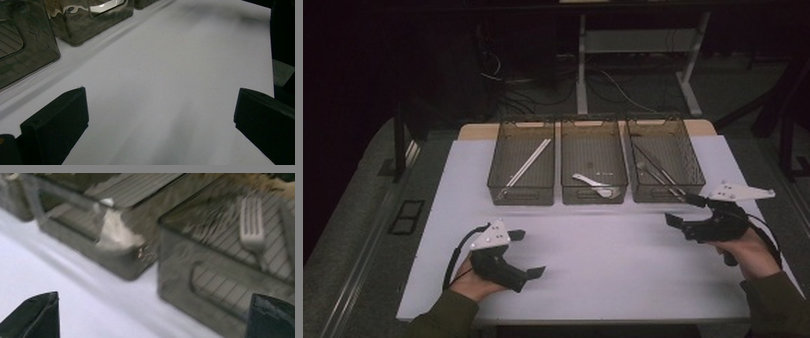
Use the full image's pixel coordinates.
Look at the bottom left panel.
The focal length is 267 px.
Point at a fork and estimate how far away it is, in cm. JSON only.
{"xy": [251, 224], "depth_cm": 29.5}
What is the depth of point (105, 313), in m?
0.227
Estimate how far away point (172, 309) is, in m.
0.225
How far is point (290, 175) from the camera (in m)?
0.327
